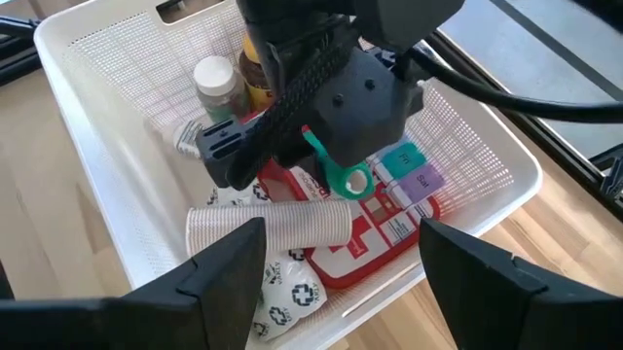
Along where the gripper points, the separation between its tips and the amber bottle at 255,80 is 329 millimeters.
To be in line with the amber bottle at 255,80, the fingertips should slide 91 millimeters left.
From the fingertips, the distance to the white-capped bottle at 215,80 comes to 341 millimeters.
The planar move that aligns the end effector with the white printed packet at 290,291 is 38 millimeters left and 165 millimeters down.
Relative to the jaws, the side-to-side position of the red pouch at 365,238 is 42 millimeters right.
The lateral move that lines the hand up with the rainbow pill organizer at 409,168 is 92 millimeters right.
The beige roll at 274,226 lies roughly 221 millimeters from the fingertips.
